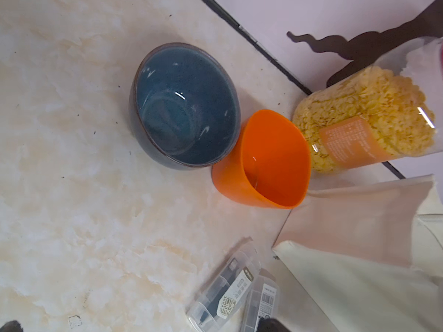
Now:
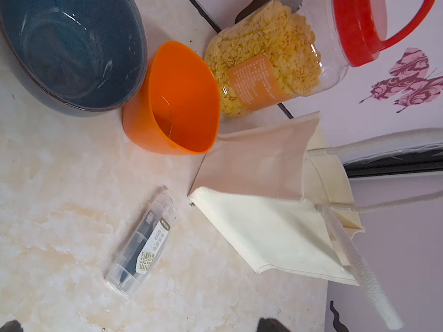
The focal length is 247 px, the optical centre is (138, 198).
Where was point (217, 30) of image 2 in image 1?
[308, 93]
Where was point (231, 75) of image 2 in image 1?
[322, 134]
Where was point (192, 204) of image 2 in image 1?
[276, 258]
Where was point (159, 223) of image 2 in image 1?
[242, 272]
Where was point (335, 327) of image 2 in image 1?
out of view
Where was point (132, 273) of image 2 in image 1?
[213, 315]
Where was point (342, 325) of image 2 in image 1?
out of view
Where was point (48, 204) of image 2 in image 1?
[146, 239]
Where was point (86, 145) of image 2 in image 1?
[180, 192]
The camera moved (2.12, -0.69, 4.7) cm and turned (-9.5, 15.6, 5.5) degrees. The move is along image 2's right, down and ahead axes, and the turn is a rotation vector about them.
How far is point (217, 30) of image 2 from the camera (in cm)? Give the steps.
Same point in image 1: (308, 93)
Lens distortion: small, but non-square pixels can throw off triangulation
Depth ≈ 45.6 cm
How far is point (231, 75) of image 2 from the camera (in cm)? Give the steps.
Same point in image 1: (322, 134)
Lens distortion: small, but non-square pixels can throw off triangulation
Depth ≈ 36.5 cm
